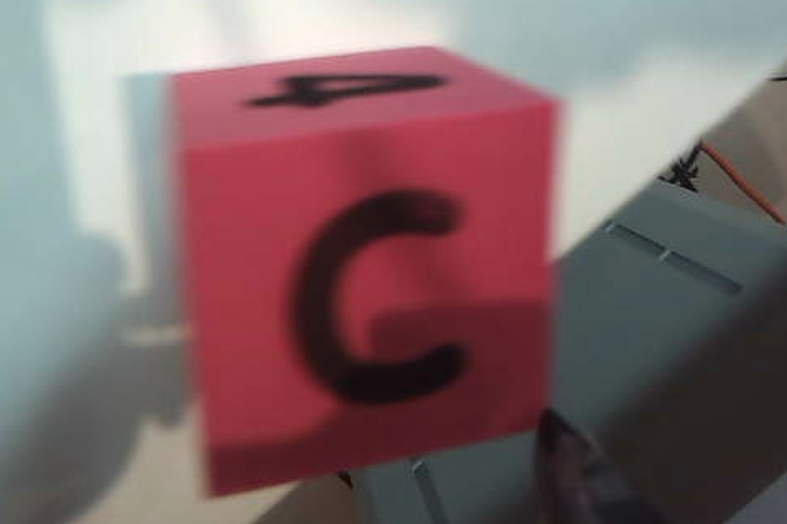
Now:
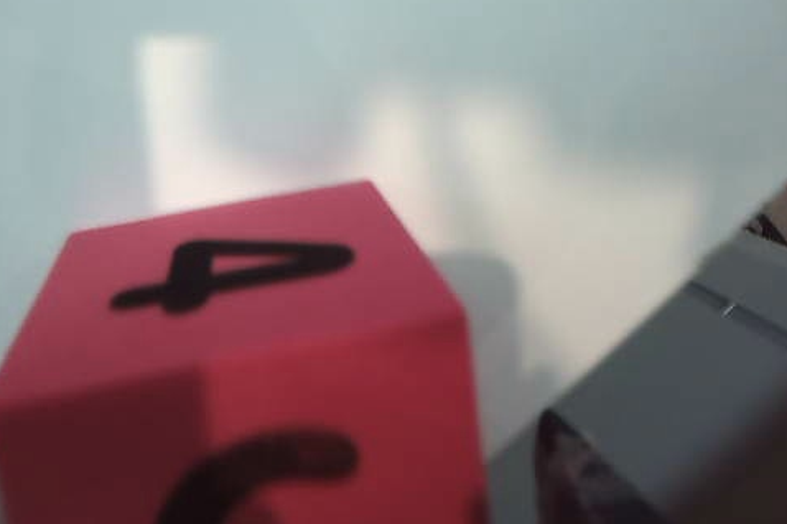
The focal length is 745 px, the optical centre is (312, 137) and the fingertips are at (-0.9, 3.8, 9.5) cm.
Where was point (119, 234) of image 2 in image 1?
[221, 74]
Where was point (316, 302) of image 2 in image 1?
[429, 100]
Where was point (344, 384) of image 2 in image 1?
[461, 153]
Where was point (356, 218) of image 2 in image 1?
[431, 65]
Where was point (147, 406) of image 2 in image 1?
[307, 158]
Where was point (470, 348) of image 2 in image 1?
[554, 132]
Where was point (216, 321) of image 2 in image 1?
[348, 109]
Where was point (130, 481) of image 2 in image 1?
[286, 219]
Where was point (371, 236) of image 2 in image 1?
[452, 71]
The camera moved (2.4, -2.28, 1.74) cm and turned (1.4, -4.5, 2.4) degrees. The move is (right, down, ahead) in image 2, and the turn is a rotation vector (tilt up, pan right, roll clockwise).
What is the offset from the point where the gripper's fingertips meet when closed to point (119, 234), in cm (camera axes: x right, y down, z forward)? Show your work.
Same point in image 1: (221, 74)
Lens distortion: small
Corrected for the turn = (221, 74) rotated by (-1.4, 4.5, -2.4) degrees = (278, 95)
Parallax in x = 278 - 119 = 159 px
Pixels from centre = 278 - 312 = -34 px
Depth = (focal length * move right - pixels from centre * move ahead) / parallax = (745 * 2.4 - (-34) * 1.74) / 159 = (1788 - (-59.16)) / 159 = 1847.16 / 159 = 11.6 cm
Right of the camera = (x - centre x) * depth / focal length = (119 - 312) * 11.6 / 745 = -3.0 cm
Down from the camera = (y - centre y) * depth / focal length = (234 - 137) * 11.6 / 745 = 1.5 cm
From the fingertips = (right, down, depth) - fingertips = (-3.0, 1.5, 11.6) - (-0.9, 3.8, 9.5) = (-2.1, -2.3, 2.1) cm
Between the fingers? no
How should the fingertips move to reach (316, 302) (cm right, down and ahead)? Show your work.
Same point in image 1: (429, 100)
Lens distortion: small
Corrected for the turn = (429, 100) rotated by (-1.4, 4.5, -2.4) degrees = (488, 112)
Parallax in y = 112 - 302 = -190 px
Pixels from centre = 112 - 137 = -25 px
Depth = (focal length * move down - pixels from centre * move ahead) / parallax = (745 * (-2.28) - (-25) * 1.74) / (-190) = (-1698.6 - (-43.5)) / (-190) = -1655.1 / (-190) = 8.7 cm
Right of the camera = (x - centre x) * depth / focal length = (316 - 312) * 8.7 / 745 = 0.0 cm
Down from the camera = (y - centre y) * depth / focal length = (302 - 137) * 8.7 / 745 = 1.9 cm
From the fingertips = (right, down, depth) - fingertips = (0.0, 1.9, 8.7) - (-0.9, 3.8, 9.5) = (0.9, -1.9, -0.8) cm
Between the fingers? no
